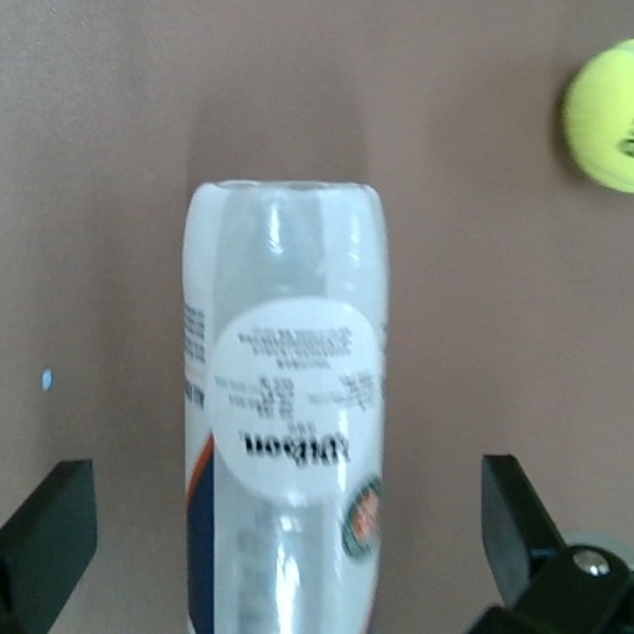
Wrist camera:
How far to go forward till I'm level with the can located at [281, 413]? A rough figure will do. Approx. 5 centimeters.
